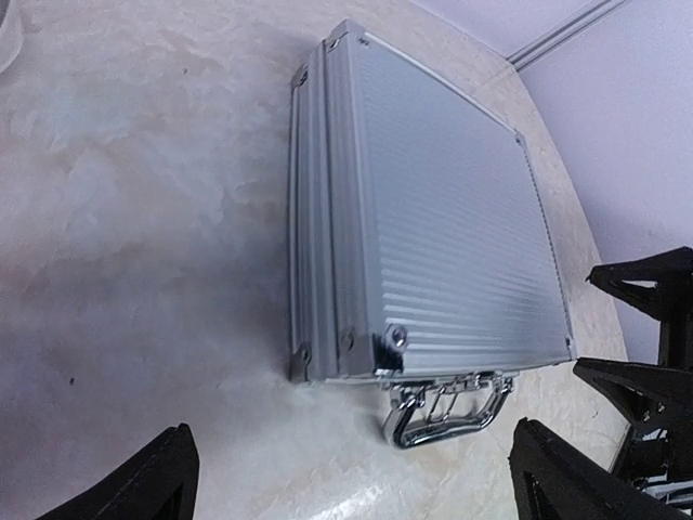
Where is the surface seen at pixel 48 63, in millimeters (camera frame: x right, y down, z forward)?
(-163, -107, 143)

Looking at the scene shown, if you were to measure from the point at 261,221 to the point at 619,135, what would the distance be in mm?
711

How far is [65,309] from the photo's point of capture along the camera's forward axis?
0.415ft

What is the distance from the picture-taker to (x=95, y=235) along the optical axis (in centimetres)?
14.3

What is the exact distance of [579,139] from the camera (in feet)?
2.106

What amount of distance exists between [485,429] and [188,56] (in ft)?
1.075

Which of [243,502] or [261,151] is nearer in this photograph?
[243,502]

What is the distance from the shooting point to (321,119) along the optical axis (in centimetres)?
19.8

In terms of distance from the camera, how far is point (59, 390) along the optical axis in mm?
115

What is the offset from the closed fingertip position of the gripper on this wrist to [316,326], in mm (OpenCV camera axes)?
(-15, -22, 74)

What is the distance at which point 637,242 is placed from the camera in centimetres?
57.2

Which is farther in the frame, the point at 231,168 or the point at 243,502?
the point at 231,168

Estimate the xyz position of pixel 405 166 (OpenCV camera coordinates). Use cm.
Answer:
(2.9, -4.8, 18.8)

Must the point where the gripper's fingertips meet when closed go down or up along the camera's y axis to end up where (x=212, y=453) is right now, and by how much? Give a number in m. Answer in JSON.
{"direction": "down", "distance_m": 0.033}

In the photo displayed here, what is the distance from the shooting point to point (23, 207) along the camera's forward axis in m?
0.124

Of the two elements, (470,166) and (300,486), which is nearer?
(300,486)

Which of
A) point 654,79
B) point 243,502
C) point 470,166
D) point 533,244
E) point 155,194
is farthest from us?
point 654,79

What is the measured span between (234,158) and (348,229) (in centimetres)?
8.6

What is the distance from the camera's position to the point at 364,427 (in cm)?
19.5

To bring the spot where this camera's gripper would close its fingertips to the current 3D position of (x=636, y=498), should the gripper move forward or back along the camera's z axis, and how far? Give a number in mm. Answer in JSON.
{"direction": "back", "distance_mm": 46}

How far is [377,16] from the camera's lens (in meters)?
0.370

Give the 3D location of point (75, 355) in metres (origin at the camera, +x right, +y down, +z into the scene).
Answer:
(-0.109, 0.038, 0.123)

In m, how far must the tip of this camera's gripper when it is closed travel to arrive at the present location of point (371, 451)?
0.112

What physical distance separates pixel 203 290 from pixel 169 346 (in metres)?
0.030

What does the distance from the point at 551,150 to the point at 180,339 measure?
2.196ft

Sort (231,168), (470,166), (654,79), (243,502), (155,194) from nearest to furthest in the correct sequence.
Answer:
(243,502)
(155,194)
(231,168)
(470,166)
(654,79)

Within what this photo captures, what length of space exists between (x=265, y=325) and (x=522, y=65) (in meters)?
0.802
